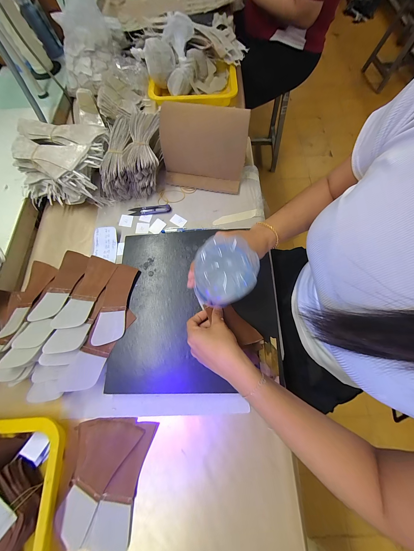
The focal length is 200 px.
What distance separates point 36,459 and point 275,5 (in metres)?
1.508

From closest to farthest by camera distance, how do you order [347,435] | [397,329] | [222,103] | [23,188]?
1. [397,329]
2. [347,435]
3. [23,188]
4. [222,103]

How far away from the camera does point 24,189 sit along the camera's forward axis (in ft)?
1.491

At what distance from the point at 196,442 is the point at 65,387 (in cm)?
23.1

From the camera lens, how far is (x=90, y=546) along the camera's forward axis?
0.316 meters

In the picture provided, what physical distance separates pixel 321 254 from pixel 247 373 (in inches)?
7.03

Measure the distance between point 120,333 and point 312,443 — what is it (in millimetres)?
324

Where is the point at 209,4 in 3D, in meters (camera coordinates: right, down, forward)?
(0.009, -1.059, 0.724)

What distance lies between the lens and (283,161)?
137.7 centimetres

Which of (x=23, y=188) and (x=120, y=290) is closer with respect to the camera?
(x=120, y=290)

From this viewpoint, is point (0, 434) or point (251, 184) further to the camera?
point (251, 184)

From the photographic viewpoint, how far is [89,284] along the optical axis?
412mm

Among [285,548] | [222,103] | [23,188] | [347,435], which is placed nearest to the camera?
[347,435]

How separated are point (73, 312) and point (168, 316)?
17.3cm

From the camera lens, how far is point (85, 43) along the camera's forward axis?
52.2 centimetres

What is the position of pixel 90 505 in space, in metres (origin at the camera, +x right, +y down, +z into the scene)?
(-0.172, 0.339, 0.325)

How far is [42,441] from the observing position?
359mm

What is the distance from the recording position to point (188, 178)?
1.595 ft

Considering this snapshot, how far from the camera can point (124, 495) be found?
0.332 m

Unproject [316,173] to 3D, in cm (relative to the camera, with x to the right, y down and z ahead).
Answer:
(78.4, -73.8, 137.6)

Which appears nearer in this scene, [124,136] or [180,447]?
[180,447]

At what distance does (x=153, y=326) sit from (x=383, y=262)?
349 mm

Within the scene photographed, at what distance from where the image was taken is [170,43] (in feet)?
1.759
